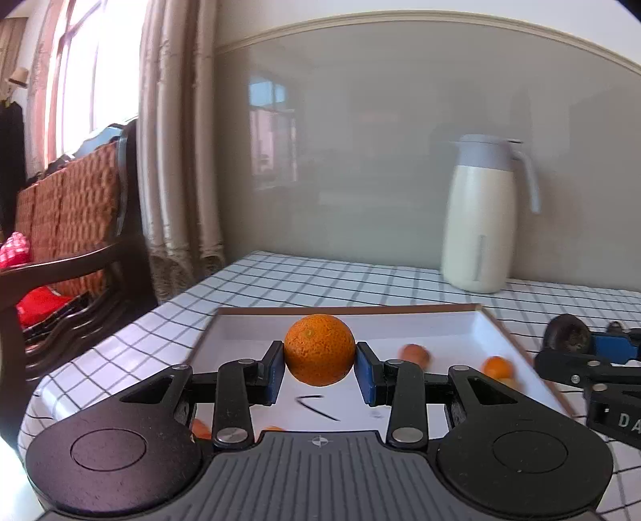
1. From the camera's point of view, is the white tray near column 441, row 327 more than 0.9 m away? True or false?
False.
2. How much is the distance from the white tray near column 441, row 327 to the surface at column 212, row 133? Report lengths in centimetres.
About 64 cm.
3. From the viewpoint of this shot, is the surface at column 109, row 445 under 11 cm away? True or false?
True.
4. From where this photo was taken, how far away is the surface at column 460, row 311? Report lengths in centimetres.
About 35 cm.
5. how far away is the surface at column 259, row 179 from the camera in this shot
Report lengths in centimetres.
About 68 cm.
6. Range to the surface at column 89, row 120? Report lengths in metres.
About 0.96 m.
